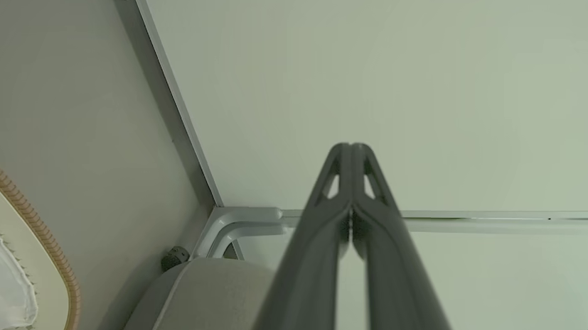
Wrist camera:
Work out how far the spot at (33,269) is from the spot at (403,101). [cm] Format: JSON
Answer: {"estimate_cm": 61.5}
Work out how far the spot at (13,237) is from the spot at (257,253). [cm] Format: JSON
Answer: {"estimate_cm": 76.3}
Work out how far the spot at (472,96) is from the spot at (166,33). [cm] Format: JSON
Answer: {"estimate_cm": 60.1}
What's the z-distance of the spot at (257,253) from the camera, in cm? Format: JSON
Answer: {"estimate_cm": 112.1}
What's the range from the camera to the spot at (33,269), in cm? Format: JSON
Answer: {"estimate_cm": 43.5}
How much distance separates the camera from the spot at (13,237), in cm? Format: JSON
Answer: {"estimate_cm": 40.8}
